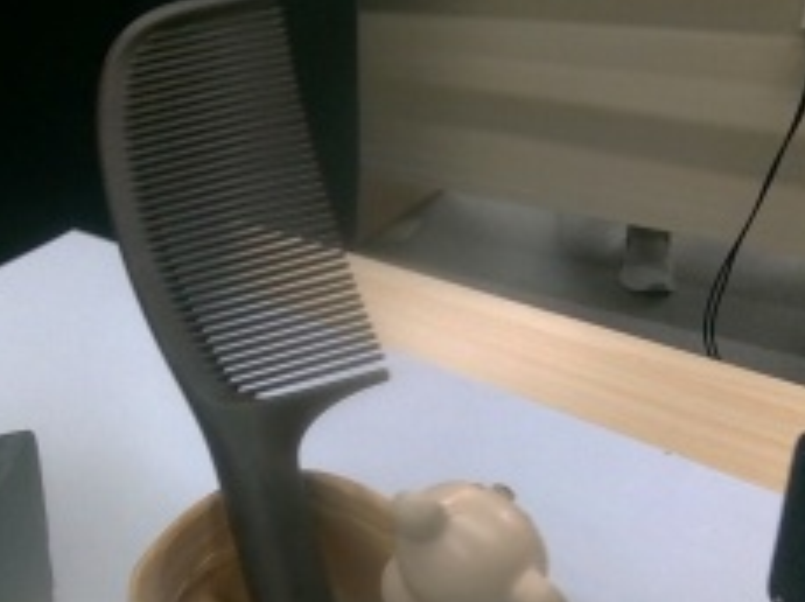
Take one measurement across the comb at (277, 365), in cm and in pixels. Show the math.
Physical span ≈ 4.5 cm
Endpoints: (188, 392), (373, 337)
Span in the image = √((373 − 188)² + (392 − 337)²) = 193 px
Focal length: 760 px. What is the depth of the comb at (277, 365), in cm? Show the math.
Depth = focal length × physical span / span in the image = 760 × 4.5 / 193 = 17.7 cm
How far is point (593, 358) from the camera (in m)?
0.376
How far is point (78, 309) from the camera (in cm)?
42.1
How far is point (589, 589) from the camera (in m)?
0.241
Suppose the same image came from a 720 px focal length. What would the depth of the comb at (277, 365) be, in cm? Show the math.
Depth = focal length × physical span / span in the image = 720 × 4.5 / 193 = 16.8 cm
